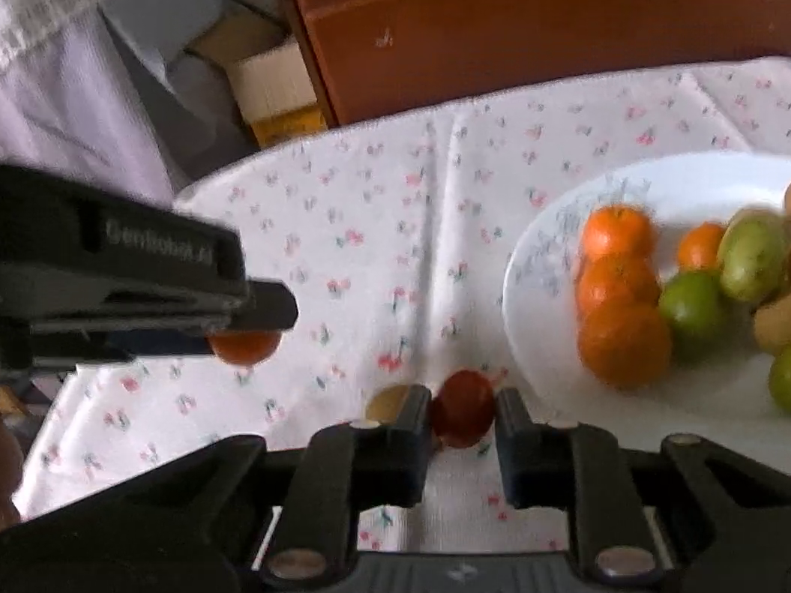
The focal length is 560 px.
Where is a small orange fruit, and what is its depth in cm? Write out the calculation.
Position in the image: (624, 341)
Edge pixels: (577, 345), (671, 345)
Size in the image = 671 - 577 = 94 px
True size ≈ 3.1 cm
Depth = focal length * true size / size in the image = 560 * 3.1 / 94 = 18.5 cm
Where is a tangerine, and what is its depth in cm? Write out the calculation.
Position in the image: (615, 277)
Edge pixels: (576, 289), (656, 275)
Size in the image = sqrt((656 - 576)^2 + (289 - 275)^2) = 81 px
True size ≈ 3.1 cm
Depth = focal length * true size / size in the image = 560 * 3.1 / 81 = 21.4 cm
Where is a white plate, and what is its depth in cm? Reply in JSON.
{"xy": [720, 399], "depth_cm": 17.5}
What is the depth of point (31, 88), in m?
0.44
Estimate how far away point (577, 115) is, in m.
0.38
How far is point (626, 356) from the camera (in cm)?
17.2
